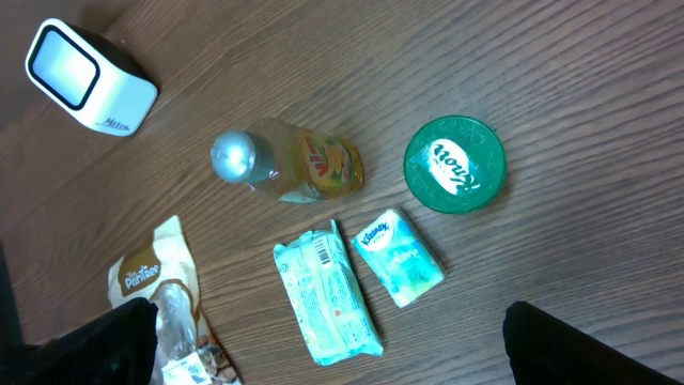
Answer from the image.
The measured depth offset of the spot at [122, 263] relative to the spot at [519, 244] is 0.203 m.
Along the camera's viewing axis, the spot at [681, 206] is 0.242 m out.
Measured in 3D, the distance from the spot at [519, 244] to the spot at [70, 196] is 0.623 m.
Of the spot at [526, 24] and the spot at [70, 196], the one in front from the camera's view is the spot at [526, 24].
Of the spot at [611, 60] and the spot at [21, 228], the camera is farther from the spot at [21, 228].
